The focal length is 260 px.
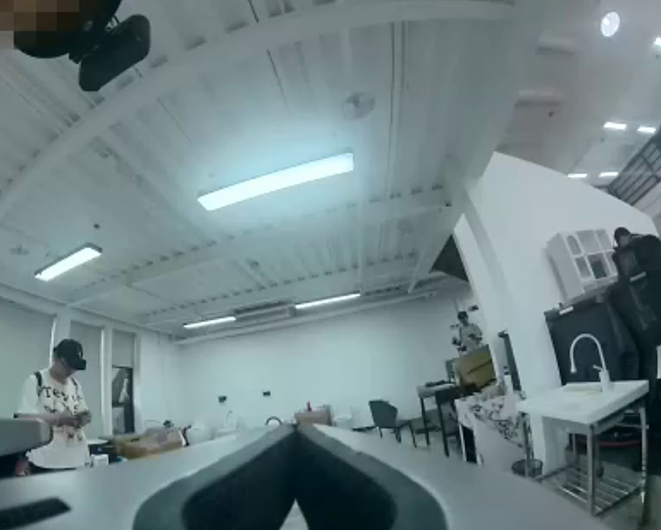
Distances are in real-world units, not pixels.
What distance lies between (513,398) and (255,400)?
13.782 feet

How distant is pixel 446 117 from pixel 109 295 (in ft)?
15.339

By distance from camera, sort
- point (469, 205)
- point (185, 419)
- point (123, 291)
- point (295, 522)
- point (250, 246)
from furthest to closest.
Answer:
point (185, 419) > point (123, 291) > point (250, 246) > point (469, 205) > point (295, 522)

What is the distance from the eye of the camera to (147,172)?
5.460 ft

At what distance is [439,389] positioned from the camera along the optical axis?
8.256ft

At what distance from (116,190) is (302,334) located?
12.731 feet

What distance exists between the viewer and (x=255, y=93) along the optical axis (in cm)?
142.7

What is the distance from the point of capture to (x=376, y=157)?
2.147m

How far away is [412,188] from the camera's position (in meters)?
2.609

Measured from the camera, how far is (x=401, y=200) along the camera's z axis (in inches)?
105.54

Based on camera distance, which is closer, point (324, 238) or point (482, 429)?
point (482, 429)

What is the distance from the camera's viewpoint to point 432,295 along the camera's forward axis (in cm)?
492.1

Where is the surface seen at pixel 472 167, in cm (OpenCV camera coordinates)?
(119.6, -83.0, 206.4)

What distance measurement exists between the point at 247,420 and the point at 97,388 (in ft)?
9.117

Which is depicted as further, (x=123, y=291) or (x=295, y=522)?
(x=123, y=291)

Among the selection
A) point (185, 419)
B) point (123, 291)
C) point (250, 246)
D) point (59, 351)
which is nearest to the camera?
point (59, 351)

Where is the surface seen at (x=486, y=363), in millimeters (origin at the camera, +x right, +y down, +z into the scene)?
(1818, 1079, 2670)

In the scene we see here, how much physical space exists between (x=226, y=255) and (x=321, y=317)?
100.60 inches

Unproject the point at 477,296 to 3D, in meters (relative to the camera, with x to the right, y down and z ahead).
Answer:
(1.599, 0.310, 2.661)

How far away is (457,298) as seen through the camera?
4.831m

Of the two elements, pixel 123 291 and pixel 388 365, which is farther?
pixel 388 365

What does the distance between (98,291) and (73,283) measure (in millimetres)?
449

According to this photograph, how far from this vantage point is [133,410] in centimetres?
357.6
